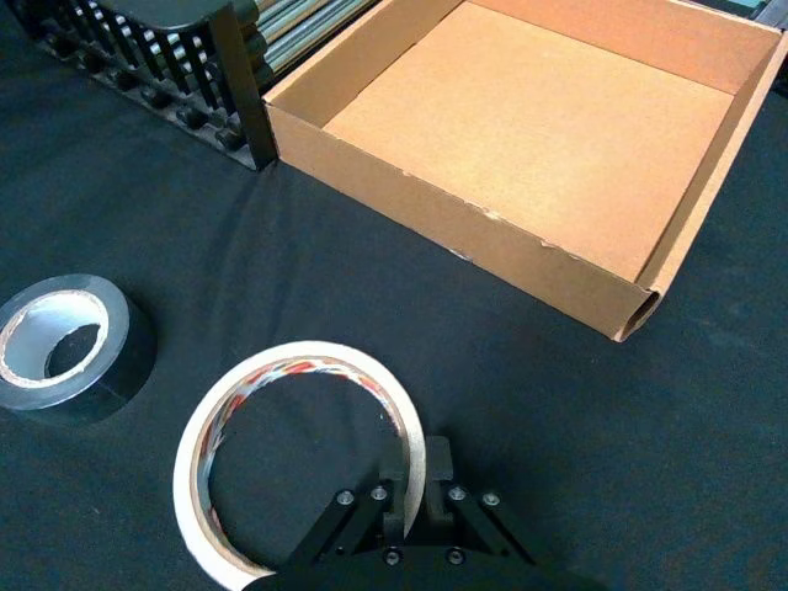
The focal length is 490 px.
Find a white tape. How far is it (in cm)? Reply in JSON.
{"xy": [228, 566], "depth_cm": 16.4}
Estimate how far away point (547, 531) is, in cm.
17.0
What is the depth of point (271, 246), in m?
0.237
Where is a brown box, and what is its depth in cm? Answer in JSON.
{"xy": [554, 138], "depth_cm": 27.1}
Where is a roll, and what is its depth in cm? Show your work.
Location: (64, 308)
Edge pixels: (78, 275), (78, 424)
Span in the image = 424 - 275 = 149 px
Real span ~ 6.0 cm
Distance = focal length * real span / span in the image = 490 * 6.0 / 149 = 19.7 cm
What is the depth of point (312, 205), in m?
0.250
